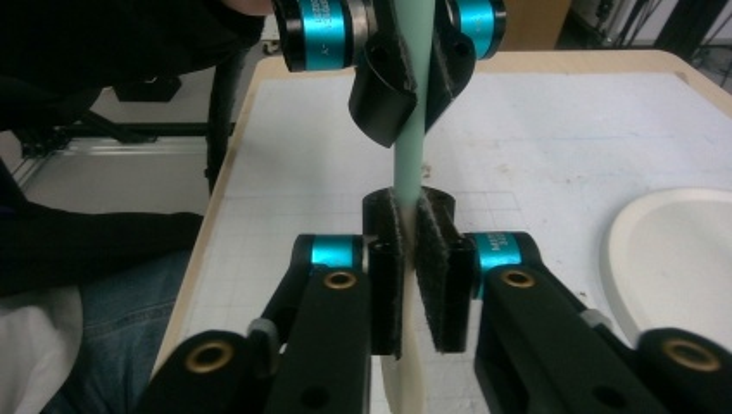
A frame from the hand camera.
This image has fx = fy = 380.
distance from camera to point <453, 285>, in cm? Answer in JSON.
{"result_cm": 7.8}
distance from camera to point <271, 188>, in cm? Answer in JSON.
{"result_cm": 31.8}
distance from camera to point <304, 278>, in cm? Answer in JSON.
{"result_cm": 7.8}
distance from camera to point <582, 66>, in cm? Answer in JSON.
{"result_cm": 47.6}
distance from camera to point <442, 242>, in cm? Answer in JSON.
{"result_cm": 7.9}
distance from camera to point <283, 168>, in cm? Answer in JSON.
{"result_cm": 33.5}
